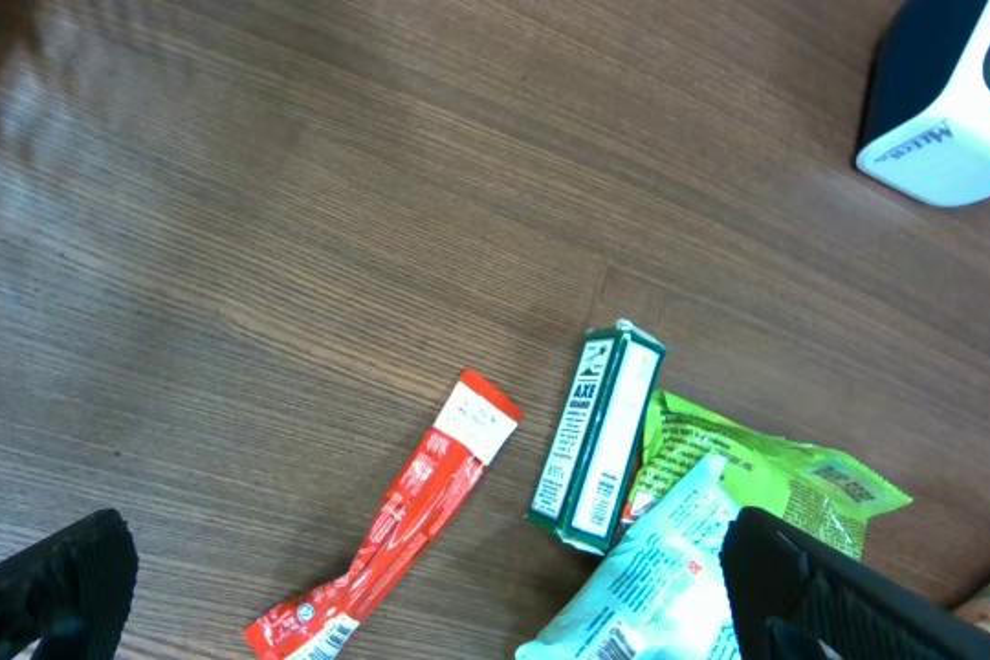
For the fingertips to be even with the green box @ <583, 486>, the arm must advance 4.9 in.
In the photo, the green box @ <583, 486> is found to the right of the gripper.
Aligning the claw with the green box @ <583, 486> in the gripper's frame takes 2.5 in to the right and 3.8 in down.
